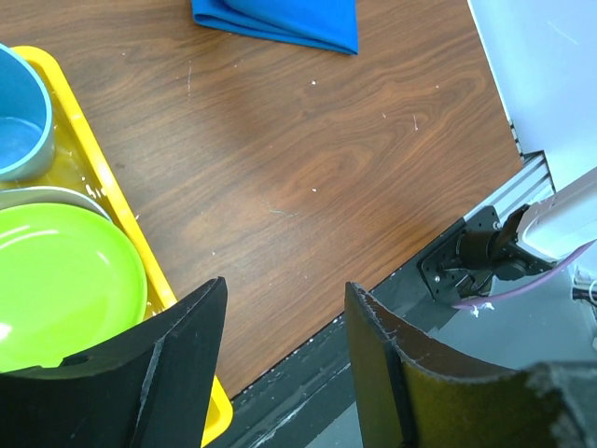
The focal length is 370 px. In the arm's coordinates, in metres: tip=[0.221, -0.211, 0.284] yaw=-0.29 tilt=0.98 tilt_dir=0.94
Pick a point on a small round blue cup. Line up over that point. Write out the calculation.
Small round blue cup: pixel (25, 106)
Spot straight below the gripper: (180, 262)
Offset right in the image ≈ -0.133 m
Offset up in the image ≈ 0.131 m
Image right, in the arm's axes = (cos(yaw), sin(yaw)) = (cos(-0.29), sin(-0.29)) = (0.958, -0.286)
Image up, in the arm's axes = (-sin(yaw), cos(yaw)) = (0.286, 0.958)
Move = offset right × image right + offset up × image up = -0.133 × (0.958, -0.286) + 0.131 × (0.286, 0.958) = (-0.090, 0.164) m
Target = tip + move = (0.221, -0.211) + (-0.090, 0.164) = (0.131, -0.047) m
Length of the move = √((-0.090)² + 0.164²) = 0.187 m
Lined up before the move (within 0.02 m)? 0.187 ≥ 0.02, so no
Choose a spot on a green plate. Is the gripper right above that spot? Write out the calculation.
Green plate: pixel (73, 280)
Spot straight below the gripper: (180, 262)
Offset right in the image ≈ -0.093 m
Offset up in the image ≈ -0.011 m
Image right, in the arm's axes = (cos(yaw), sin(yaw)) = (cos(-0.29), sin(-0.29)) = (0.958, -0.286)
Image up, in the arm's axes = (-sin(yaw), cos(yaw)) = (0.286, 0.958)
Move = offset right × image right + offset up × image up = -0.093 × (0.958, -0.286) + (-0.011) × (0.286, 0.958) = (-0.092, 0.016) m
Target = tip + move = (0.221, -0.211) + (-0.092, 0.016) = (0.129, -0.195) m
Length of the move = √((-0.092)² + 0.016²) = 0.093 m
Lined up (within 0.02 m)? 0.093 ≥ 0.02, so no
